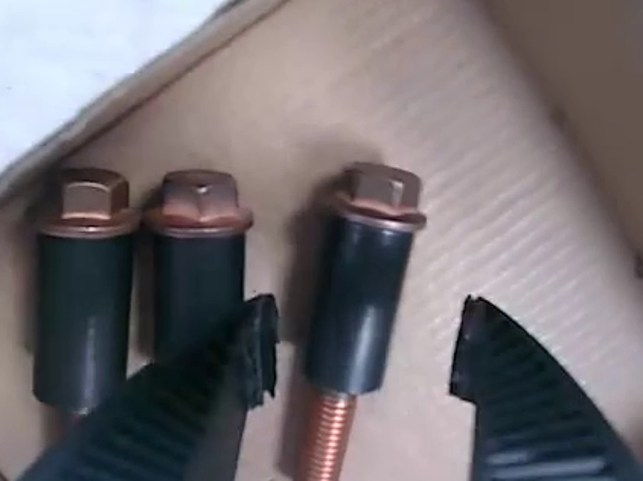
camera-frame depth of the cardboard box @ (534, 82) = 15.1 cm
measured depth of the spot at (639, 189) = 14.4 cm
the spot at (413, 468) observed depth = 16.9 cm
